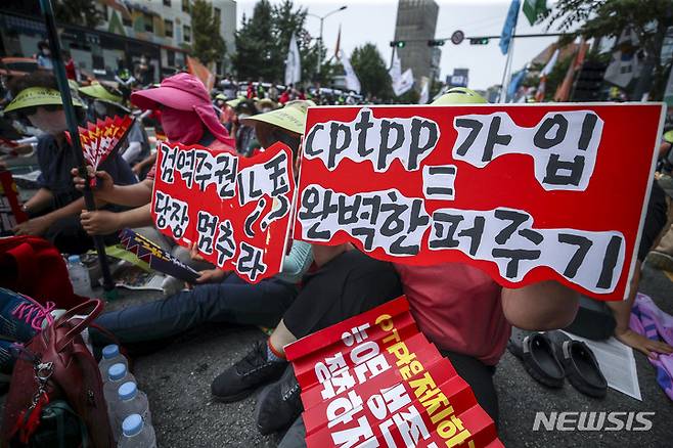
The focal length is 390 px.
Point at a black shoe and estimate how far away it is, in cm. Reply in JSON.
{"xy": [247, 374], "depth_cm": 104.1}
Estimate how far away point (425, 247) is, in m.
0.736
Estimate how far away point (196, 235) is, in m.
1.014
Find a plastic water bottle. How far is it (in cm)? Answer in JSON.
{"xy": [132, 403], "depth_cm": 90.1}
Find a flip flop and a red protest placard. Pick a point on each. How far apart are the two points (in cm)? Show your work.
Flip flop: at (579, 365), depth ≈ 117.7 cm
Red protest placard: at (485, 186), depth ≈ 69.9 cm
Offset across the image ≈ 67.2 cm
Depth offset = 117.7 - 69.9 = 47.8 cm
Straight-line distance = √(offset across the image² + depth offset²) = √(67.2² + 47.8²) = 82.5 cm
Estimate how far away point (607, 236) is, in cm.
63.0
